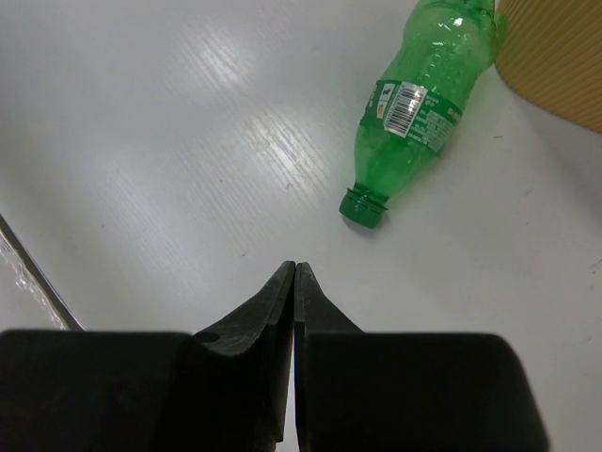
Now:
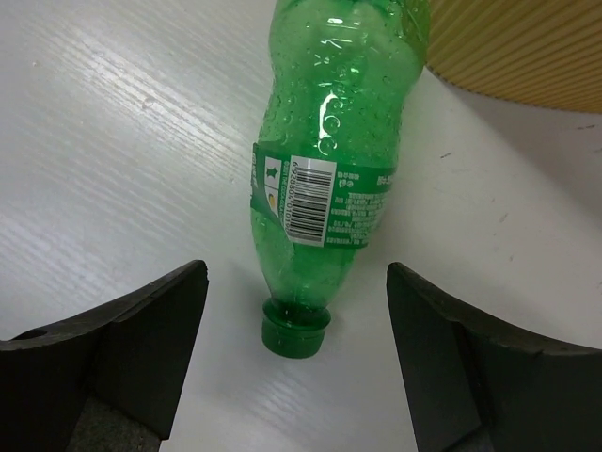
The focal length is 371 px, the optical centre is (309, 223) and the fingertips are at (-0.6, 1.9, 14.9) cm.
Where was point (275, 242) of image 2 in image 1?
[371, 140]
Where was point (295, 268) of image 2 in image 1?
[381, 155]
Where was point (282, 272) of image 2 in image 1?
[372, 156]
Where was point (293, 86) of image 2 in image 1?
[415, 45]
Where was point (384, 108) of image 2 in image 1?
[464, 69]
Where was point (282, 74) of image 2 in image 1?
[410, 40]
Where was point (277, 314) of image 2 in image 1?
[357, 190]
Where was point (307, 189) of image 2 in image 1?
[405, 101]
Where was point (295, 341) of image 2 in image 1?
[364, 209]
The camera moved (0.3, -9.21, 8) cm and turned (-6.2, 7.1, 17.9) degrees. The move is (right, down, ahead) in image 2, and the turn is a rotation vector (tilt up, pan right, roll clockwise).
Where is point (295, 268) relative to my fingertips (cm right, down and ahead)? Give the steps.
Match in image 1: (381, 155)
Lens distortion: small
Without the rotation = (381, 155) rotated by (6.2, -7.1, -17.9) degrees = (305, 102)
Parallax in y = 102 - 268 = -166 px
Pixels from centre = 102 - 223 = -121 px
Depth = (focal length * move down - pixels from centre * move ahead) / parallax = (371 * (-9.21) - (-121) * 8) / (-166) = (-3416.91 - (-968)) / (-166) = -2448.91 / (-166) = 14.8 cm
Right of the camera = (x - centre x) * depth / focal length = (295 - 309) * 14.8 / 371 = -0.6 cm
Down from the camera = (y - centre y) * depth / focal length = (268 - 223) * 14.8 / 371 = 1.8 cm
From the fingertips = (right, down, depth) - fingertips = (-0.6, 1.8, 14.8) - (-0.6, 1.9, 14.9) = (0.0, -0.1, -0.1) cm
Between the fingers? yes
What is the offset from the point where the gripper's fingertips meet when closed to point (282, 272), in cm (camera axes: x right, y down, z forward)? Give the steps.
Match in image 1: (372, 156)
Lens distortion: small
Without the rotation = (372, 156) rotated by (6.2, -7.1, -17.9) degrees = (297, 106)
Parallax in y = 106 - 272 = -166 px
Pixels from centre = 106 - 223 = -117 px
Depth = (focal length * move down - pixels from centre * move ahead) / parallax = (371 * (-9.21) - (-117) * 8) / (-166) = (-3416.91 - (-936)) / (-166) = -2480.91 / (-166) = 14.9 cm
Right of the camera = (x - centre x) * depth / focal length = (282 - 309) * 14.9 / 371 = -1.1 cm
Down from the camera = (y - centre y) * depth / focal length = (272 - 223) * 14.9 / 371 = 2.0 cm
From the fingertips = (right, down, depth) - fingertips = (-1.1, 2.0, 14.9) - (-0.6, 1.9, 14.9) = (-0.5, 0.1, 0.0) cm
Between the fingers? yes
